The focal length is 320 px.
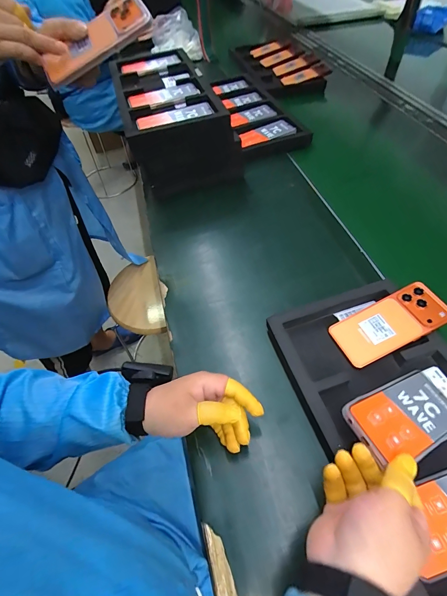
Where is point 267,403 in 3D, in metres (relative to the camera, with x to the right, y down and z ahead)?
(0.063, 0.151, 0.451)

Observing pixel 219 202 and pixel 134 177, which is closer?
pixel 219 202

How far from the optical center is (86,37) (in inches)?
17.14

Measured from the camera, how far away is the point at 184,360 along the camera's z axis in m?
0.493

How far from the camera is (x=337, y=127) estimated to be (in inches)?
51.25

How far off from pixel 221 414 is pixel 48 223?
0.539m

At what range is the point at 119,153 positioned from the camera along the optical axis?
2042 mm

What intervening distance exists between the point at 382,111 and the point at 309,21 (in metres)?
0.645

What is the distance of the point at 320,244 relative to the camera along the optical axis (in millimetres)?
626

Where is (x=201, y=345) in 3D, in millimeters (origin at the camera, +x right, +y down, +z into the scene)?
(-35, 76, 509)

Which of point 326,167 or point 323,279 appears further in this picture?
point 326,167

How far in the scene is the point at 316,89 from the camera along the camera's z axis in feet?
3.672

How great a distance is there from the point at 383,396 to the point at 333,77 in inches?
46.23

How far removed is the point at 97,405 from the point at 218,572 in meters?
0.227

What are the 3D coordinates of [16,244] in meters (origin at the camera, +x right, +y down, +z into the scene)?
(-0.395, -0.103, 0.604)

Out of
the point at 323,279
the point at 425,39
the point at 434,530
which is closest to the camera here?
the point at 434,530

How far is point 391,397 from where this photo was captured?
15.18 inches

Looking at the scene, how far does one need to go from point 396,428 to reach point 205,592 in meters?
0.284

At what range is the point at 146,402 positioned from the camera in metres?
0.382

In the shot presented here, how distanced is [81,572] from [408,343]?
44.8 centimetres

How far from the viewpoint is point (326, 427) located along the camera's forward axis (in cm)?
40.8

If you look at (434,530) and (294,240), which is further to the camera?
(294,240)

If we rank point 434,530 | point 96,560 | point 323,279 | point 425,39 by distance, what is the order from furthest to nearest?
point 425,39 → point 323,279 → point 434,530 → point 96,560
